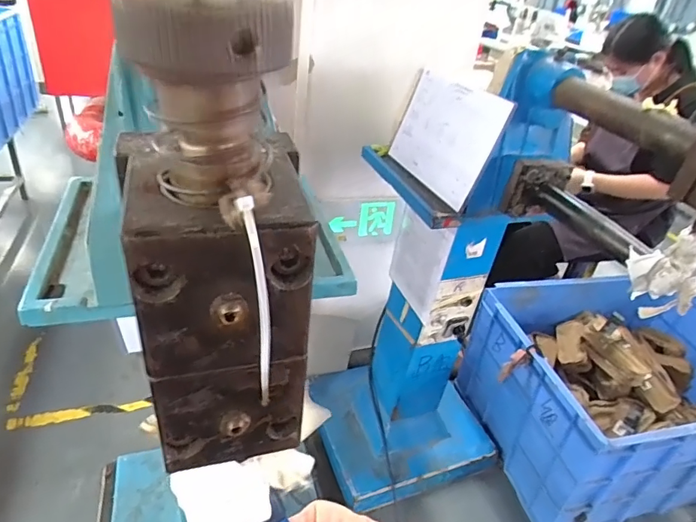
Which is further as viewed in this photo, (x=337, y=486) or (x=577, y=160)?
(x=577, y=160)

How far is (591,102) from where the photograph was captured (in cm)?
70.7

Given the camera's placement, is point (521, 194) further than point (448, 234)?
No

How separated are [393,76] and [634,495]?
1157 mm

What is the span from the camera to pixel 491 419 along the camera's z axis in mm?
1380

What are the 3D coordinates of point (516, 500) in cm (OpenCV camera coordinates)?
(45.6, 64.7, 128.6)

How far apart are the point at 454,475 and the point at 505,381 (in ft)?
0.951

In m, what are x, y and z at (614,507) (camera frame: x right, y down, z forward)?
(0.653, 0.605, 1.166)

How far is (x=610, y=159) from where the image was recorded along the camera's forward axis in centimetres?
140.6

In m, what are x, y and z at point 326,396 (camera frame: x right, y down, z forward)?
(-0.061, 0.386, 1.356)

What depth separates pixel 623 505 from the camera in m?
1.188

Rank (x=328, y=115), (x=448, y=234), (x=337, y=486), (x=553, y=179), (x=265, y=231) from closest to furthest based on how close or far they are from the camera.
(x=265, y=231)
(x=553, y=179)
(x=448, y=234)
(x=328, y=115)
(x=337, y=486)

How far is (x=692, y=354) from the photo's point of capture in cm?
129.2

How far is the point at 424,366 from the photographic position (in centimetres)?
118.8

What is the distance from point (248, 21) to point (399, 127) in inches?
36.94

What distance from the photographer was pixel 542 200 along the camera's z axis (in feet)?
2.717

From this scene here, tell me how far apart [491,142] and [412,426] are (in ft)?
2.690

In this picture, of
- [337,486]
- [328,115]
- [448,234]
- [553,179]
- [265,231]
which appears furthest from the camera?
[337,486]

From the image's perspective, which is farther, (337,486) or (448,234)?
(337,486)

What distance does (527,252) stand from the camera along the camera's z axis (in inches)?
55.65

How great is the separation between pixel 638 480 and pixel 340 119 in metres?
1.113

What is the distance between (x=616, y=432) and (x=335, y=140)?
1.002 metres

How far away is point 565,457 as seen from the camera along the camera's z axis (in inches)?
42.46
